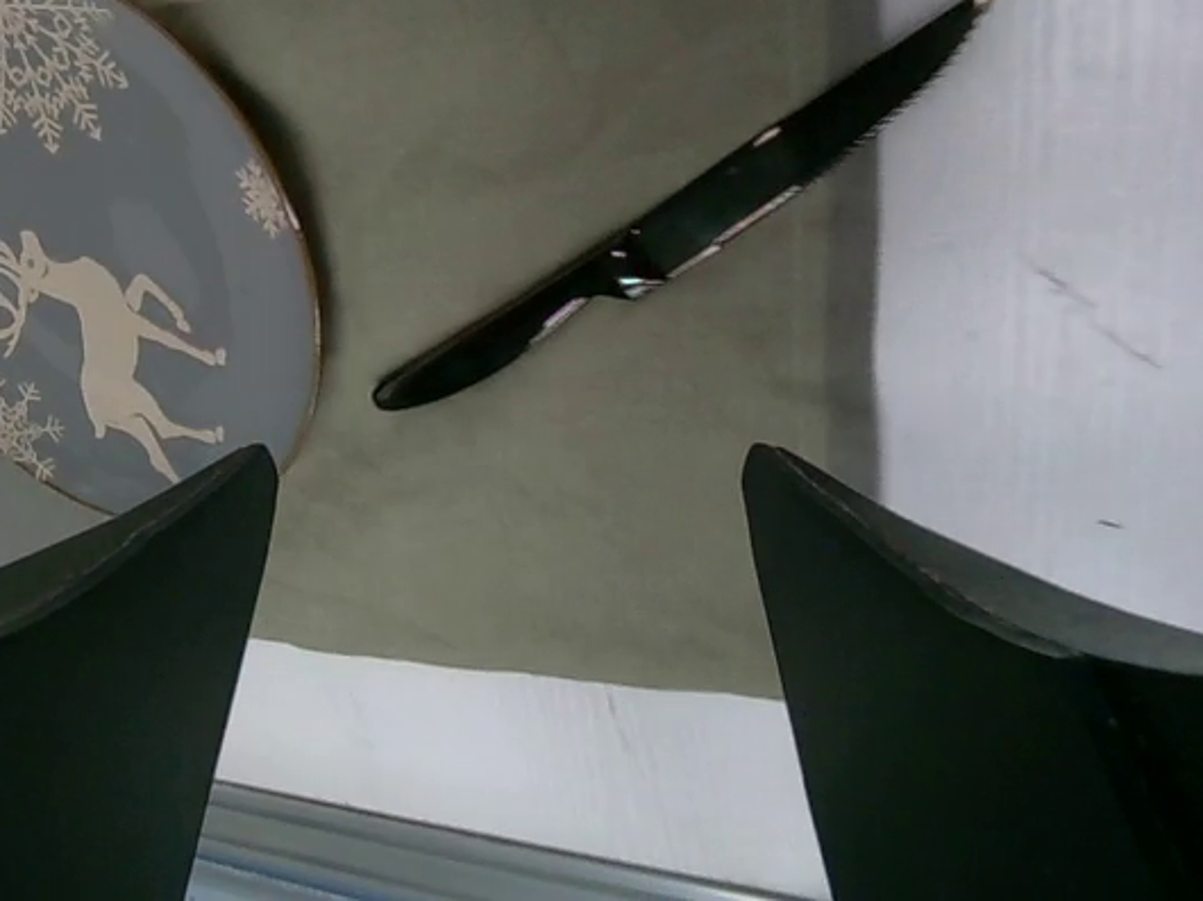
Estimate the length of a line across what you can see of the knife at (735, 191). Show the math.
Real size ≈ 19.6 cm
Edges: (403, 410), (965, 42)
Apparent size = √((965 − 403)² + (410 − 42)²) = 672 px
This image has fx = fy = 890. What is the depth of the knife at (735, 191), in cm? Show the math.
Distance = focal length × real size / apparent size = 890 × 19.6 / 672 = 26.0 cm
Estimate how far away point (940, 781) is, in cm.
8.2
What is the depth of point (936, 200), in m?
0.23
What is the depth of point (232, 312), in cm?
31.3
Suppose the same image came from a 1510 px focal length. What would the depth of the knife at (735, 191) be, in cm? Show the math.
Distance = focal length × real size / apparent size = 1510 × 19.6 / 672 = 44.0 cm
